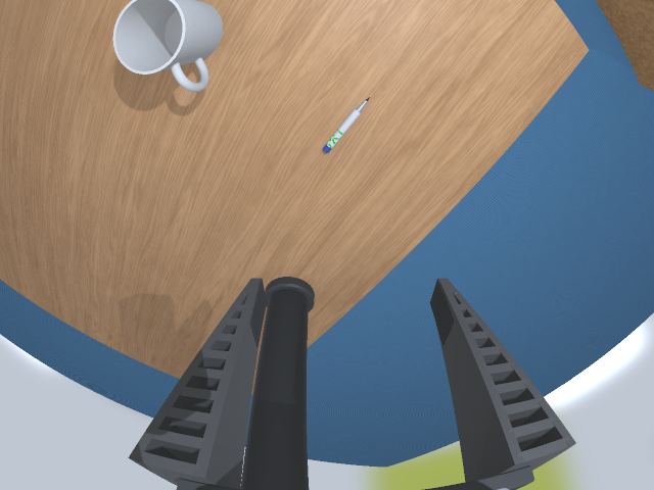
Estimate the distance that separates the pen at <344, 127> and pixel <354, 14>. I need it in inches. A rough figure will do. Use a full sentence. The actual distance between the pen at <344, 127> and pixel <354, 14> is close to 6 in.
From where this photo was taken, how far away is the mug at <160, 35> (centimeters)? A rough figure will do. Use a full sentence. The estimated depth of the mug at <160, 35> from the camera is 27 cm.
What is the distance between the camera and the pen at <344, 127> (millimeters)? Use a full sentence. The distance from the camera to the pen at <344, 127> is 362 mm.
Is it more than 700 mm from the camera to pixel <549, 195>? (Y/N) Y
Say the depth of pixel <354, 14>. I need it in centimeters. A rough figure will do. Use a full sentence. Seen from the camera, pixel <354, 14> lies at a depth of 28 cm.
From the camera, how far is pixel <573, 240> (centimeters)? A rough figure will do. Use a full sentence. Pixel <573, 240> has a depth from the camera of 152 cm.
